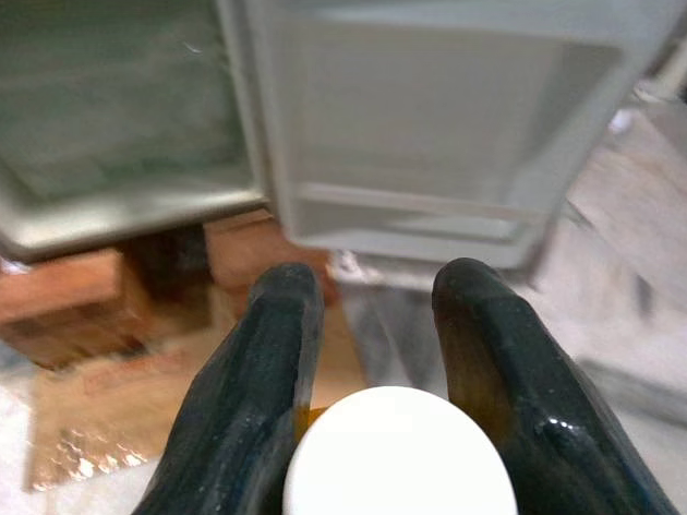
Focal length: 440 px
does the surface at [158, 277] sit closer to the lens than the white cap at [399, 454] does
no
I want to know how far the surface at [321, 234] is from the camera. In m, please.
0.65 m
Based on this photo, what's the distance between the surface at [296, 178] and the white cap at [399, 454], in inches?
21 in
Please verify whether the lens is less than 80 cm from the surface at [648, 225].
no
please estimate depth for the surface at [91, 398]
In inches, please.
31 in
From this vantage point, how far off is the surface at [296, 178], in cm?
57 cm
